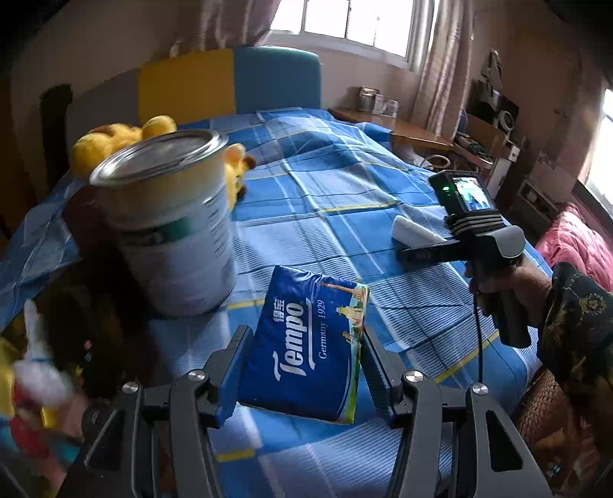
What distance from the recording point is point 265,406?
9.1 cm

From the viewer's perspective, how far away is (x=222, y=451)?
14.2 cm

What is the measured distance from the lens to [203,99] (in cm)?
65.6

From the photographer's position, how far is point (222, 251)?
223 mm

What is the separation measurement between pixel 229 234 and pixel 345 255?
0.168 m

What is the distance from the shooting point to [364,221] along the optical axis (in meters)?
0.390

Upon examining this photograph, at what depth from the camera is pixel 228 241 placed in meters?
0.229

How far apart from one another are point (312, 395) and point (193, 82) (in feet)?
3.262

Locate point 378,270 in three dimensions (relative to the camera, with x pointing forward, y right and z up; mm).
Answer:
(316, 103, -3)

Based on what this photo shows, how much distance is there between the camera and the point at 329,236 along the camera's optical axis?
35.2 cm

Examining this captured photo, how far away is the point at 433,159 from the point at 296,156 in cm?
88.3

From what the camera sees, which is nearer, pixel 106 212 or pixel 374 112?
pixel 106 212

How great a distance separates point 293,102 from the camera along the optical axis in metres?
0.796

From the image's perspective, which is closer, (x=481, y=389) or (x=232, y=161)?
(x=481, y=389)

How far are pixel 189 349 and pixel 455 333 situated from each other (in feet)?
1.015

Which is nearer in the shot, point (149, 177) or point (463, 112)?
point (149, 177)

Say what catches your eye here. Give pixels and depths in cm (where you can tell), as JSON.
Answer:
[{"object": "pink blanket", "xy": [575, 245]}, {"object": "wooden desk", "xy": [406, 130], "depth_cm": 97.0}, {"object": "large metal can", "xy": [169, 226], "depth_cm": 15.5}, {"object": "blue Tempo tissue pack", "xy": [307, 345], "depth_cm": 10.8}]

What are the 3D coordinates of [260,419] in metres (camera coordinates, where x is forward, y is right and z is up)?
(0.167, -0.037, -0.128)
